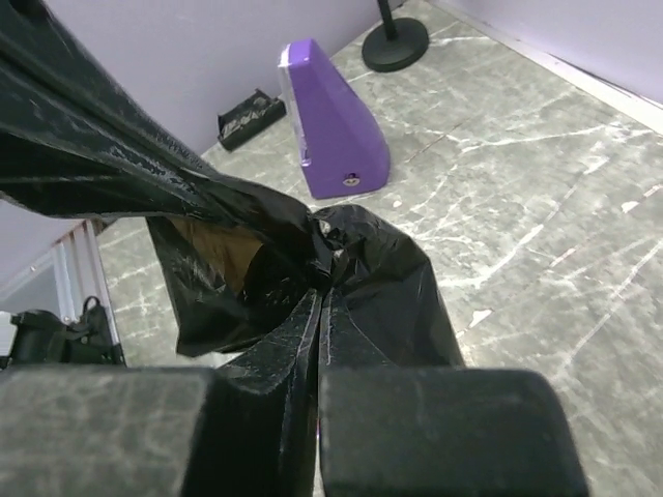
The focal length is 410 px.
<question>Check the length of the purple wedge.</question>
<answer>~7.9 in</answer>
<question>How far into the scene is the trash bag, counting from the camera?</question>
<answer>~6.5 in</answer>
